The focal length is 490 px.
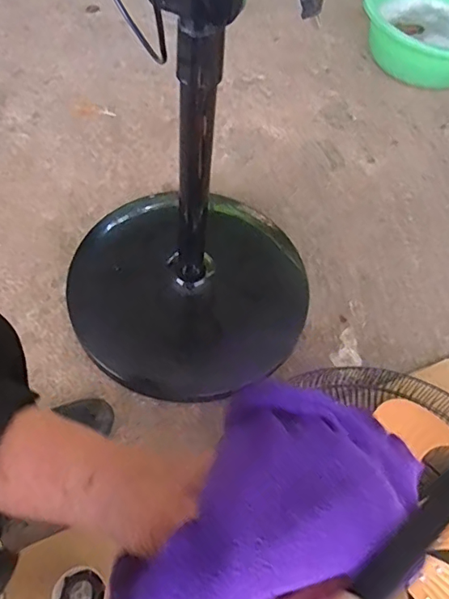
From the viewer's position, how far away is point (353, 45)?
4.457ft

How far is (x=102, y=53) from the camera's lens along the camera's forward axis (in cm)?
129.2

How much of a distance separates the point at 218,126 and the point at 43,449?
39.86 inches

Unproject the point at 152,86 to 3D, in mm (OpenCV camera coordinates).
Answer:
(-178, -524, 1220)

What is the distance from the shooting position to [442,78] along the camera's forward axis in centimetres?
123.3

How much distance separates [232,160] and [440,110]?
0.556 meters

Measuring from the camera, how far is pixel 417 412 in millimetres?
779

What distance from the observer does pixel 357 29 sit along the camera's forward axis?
1400 millimetres

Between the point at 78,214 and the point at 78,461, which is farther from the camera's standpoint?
the point at 78,214

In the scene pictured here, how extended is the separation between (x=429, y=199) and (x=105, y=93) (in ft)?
2.610

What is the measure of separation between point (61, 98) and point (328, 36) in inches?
29.26

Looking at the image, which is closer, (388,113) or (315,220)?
(315,220)

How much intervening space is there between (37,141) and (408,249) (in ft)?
2.736

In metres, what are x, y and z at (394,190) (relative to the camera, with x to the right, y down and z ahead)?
(0.370, -0.238, 1.078)

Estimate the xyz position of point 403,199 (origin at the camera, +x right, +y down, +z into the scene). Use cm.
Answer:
(38.5, -21.6, 106.6)

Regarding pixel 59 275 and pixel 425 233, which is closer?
pixel 59 275

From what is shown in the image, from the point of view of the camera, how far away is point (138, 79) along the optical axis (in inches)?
48.39

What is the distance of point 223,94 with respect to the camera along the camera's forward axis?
3.920ft

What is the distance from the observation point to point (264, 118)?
3.854 feet

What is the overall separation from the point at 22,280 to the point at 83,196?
8.90 inches

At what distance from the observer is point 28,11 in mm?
1342

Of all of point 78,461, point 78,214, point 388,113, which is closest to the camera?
point 78,461

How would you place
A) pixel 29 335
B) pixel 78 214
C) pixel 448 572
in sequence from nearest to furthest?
pixel 448 572 → pixel 29 335 → pixel 78 214
